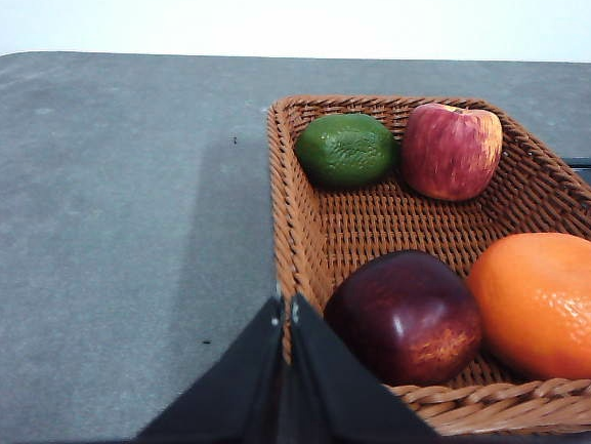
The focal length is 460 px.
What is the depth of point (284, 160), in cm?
30.2
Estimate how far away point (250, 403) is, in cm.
7.7
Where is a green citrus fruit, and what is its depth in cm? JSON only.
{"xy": [346, 149], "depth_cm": 34.5}
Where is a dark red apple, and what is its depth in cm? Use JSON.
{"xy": [406, 315], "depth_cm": 19.1}
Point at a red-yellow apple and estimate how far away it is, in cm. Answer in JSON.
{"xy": [452, 151], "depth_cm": 32.8}
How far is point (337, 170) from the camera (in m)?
0.348
